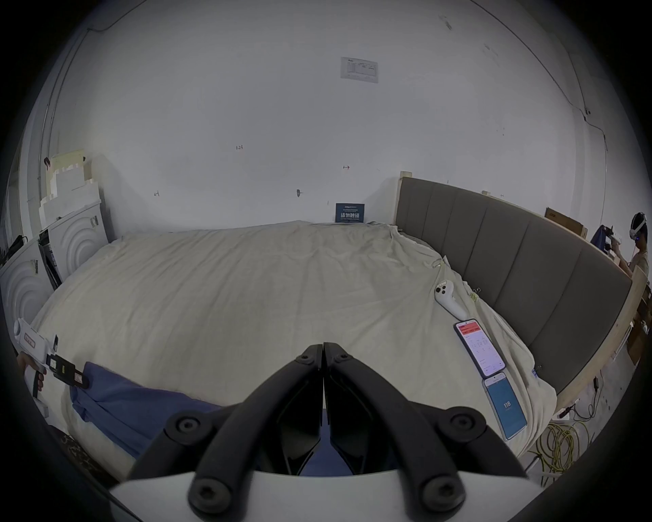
the spot at pixel x=192, y=273 z distance from camera = 56.2cm
far object the spot at pixel x=346, y=194 vs the white controller at x=448, y=299 = the spot at pixel x=346, y=194
closest between the spot at pixel x=217, y=239 and the spot at pixel x=476, y=203 = the spot at pixel x=476, y=203
